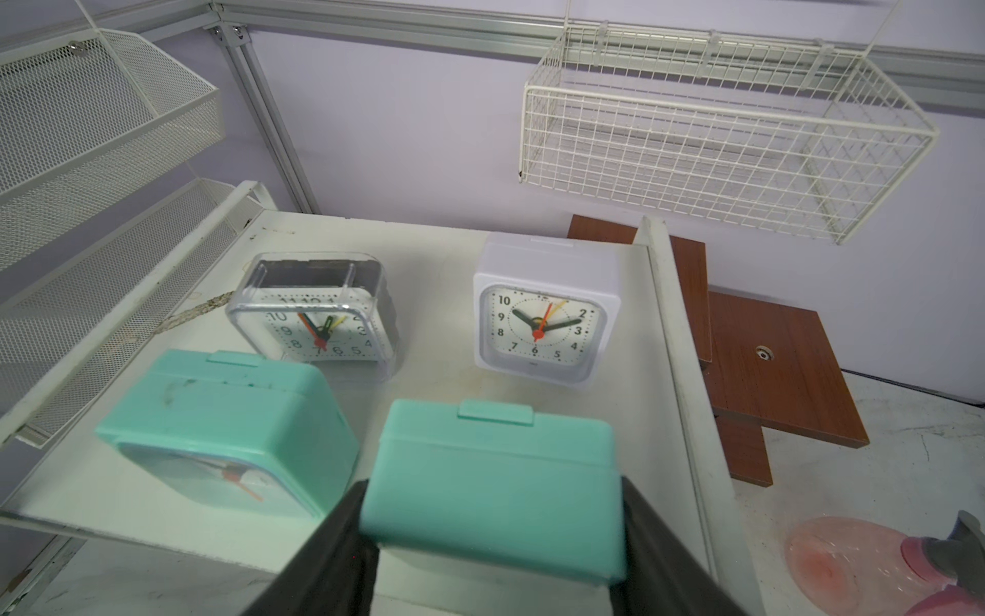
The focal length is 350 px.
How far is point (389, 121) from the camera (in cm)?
52.5
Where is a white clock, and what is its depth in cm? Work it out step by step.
Pixel: (545, 283)
Edge pixels: (474, 303), (616, 316)
Size in pixels = sqrt((616 - 474)**2 + (316 - 303)**2) = 143 px
True size ~ 5.9 cm
Depth = focal length * true size / size in pixels = 350 * 5.9 / 143 = 14.4 cm
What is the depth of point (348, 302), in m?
0.14
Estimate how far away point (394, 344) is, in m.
0.18
